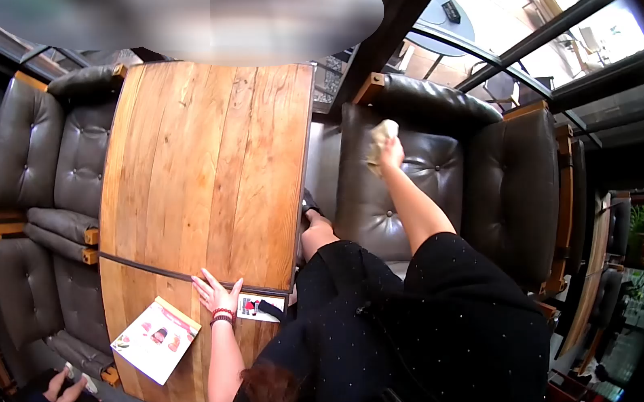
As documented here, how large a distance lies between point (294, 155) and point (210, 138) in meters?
0.22

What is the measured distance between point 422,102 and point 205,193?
751mm

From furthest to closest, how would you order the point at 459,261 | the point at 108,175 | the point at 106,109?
the point at 106,109 → the point at 108,175 → the point at 459,261

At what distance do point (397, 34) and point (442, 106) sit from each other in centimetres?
37.6

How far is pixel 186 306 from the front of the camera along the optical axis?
0.57 metres

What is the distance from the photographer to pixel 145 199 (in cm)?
54.9

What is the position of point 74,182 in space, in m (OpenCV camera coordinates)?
(-1.069, -0.071, 0.672)

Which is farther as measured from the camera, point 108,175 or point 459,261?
point 108,175

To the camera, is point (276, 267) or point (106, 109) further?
point (106, 109)

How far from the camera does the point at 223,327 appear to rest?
17.47 inches

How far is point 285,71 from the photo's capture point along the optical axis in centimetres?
60.1

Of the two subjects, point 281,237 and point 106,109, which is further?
point 106,109

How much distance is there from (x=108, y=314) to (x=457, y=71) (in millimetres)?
2562

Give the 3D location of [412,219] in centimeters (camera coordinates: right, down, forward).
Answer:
(16.3, 3.3, 42.8)

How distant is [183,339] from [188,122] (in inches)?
22.62

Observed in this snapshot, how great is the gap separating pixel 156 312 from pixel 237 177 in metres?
0.43

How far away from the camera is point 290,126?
606mm

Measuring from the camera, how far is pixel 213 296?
531 mm

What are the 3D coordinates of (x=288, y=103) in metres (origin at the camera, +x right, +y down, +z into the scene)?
(-0.082, -0.250, 0.603)

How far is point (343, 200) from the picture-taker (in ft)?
2.93

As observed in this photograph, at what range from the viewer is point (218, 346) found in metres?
0.39

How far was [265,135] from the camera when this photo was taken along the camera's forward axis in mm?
597

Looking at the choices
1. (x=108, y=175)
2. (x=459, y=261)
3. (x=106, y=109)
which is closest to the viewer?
(x=459, y=261)
